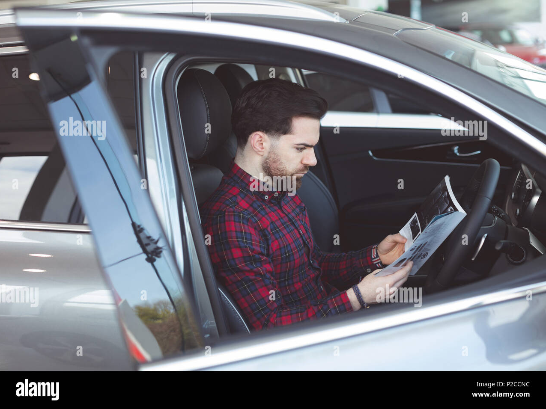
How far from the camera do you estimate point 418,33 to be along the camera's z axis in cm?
136

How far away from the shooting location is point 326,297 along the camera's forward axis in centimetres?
171

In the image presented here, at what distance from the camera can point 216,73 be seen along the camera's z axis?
7.38 feet

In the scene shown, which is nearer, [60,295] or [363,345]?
[363,345]

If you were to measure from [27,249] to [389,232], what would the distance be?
6.29 feet

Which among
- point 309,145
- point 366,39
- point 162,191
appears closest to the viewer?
point 366,39

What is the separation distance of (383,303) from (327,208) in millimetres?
1066

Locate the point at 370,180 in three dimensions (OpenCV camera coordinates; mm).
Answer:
(594, -148, 3215)

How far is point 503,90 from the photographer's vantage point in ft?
3.70

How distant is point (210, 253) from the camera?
5.29ft

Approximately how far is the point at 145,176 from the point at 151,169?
21 millimetres

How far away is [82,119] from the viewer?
1.04 m

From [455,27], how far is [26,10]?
43.9ft

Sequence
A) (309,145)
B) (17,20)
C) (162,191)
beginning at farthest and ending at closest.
(309,145)
(162,191)
(17,20)

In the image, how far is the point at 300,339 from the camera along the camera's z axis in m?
1.04

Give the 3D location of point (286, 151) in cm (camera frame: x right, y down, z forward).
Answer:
(5, -18, 177)

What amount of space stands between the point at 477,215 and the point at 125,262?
1.04 meters

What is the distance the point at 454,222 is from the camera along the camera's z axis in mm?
1440

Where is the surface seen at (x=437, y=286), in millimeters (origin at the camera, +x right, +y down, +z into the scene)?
(511, 256, 1633)

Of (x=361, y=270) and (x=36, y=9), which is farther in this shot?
(x=361, y=270)

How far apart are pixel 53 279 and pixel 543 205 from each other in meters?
1.38

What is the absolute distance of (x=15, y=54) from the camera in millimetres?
1405
